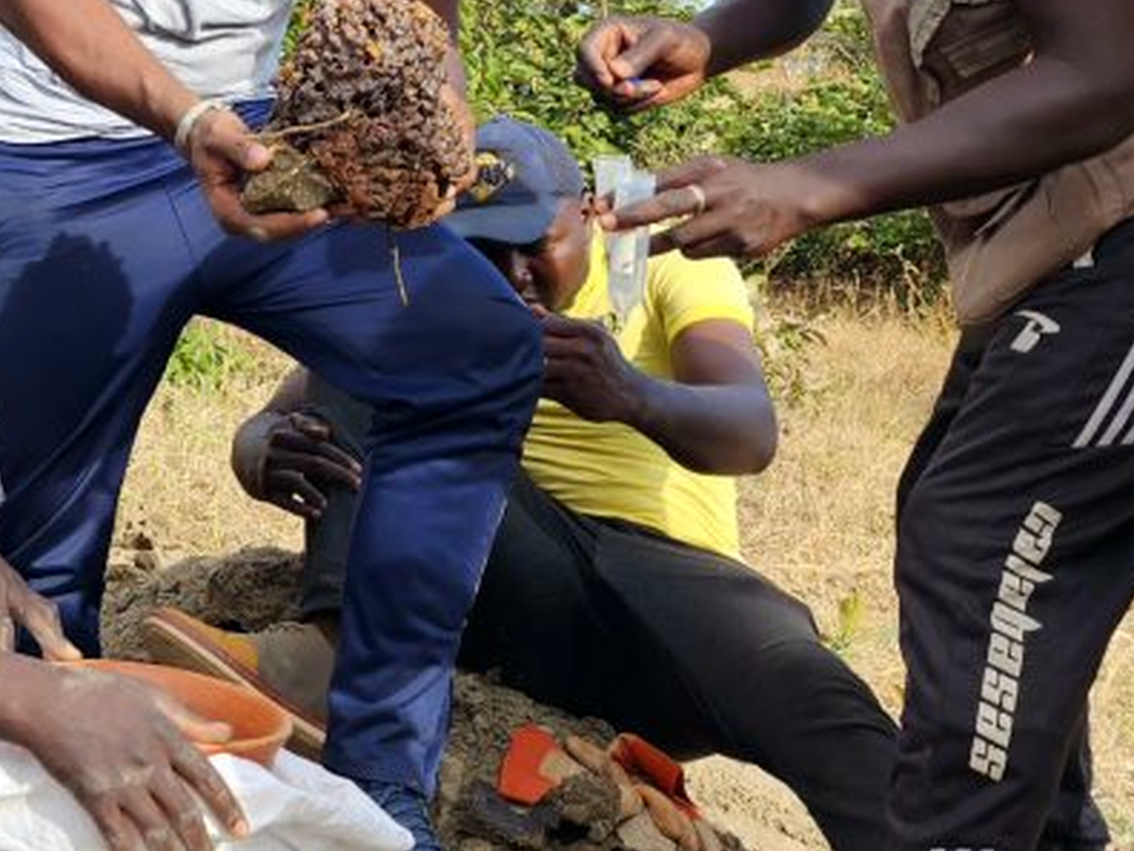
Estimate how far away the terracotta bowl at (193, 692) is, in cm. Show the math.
Edges: (80, 664), (292, 725)
Real size ≈ 29.3 cm
Size in pixels = √((292 − 80)² + (725 − 664)²) = 221 px
Focal length ≈ 1870 px
Depth = focal length × real size / size in pixels = 1870 × 29.3 / 221 = 247.9 cm
